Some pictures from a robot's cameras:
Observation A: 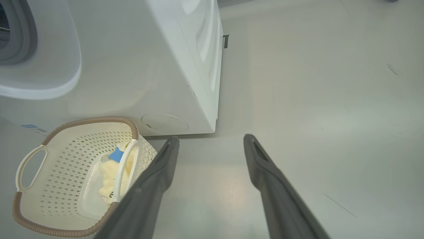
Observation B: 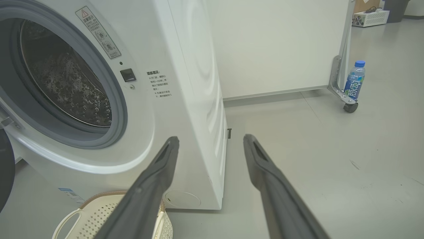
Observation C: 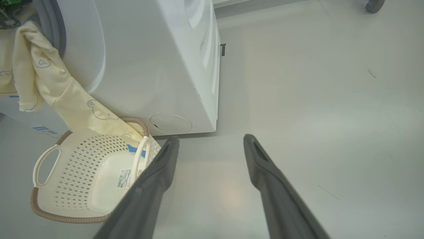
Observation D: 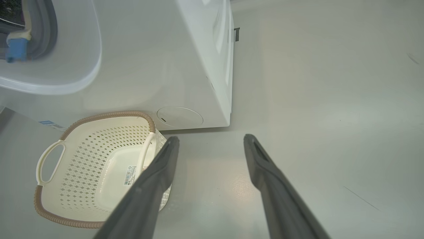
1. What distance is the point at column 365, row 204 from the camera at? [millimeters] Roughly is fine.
268mm
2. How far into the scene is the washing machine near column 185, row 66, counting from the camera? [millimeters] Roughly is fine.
233mm
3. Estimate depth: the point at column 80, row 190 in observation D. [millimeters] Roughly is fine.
424mm
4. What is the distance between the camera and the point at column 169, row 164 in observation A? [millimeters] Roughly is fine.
83mm
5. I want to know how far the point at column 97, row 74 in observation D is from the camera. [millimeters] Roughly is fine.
263mm
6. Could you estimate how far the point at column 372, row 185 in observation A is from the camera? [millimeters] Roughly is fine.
284mm
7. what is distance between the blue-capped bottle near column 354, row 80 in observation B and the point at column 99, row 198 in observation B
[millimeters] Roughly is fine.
1105mm
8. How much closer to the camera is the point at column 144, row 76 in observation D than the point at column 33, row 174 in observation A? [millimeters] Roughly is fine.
112mm
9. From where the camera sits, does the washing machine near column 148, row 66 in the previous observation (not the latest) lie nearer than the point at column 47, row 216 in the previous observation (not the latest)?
yes
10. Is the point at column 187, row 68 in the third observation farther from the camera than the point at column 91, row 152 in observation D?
no
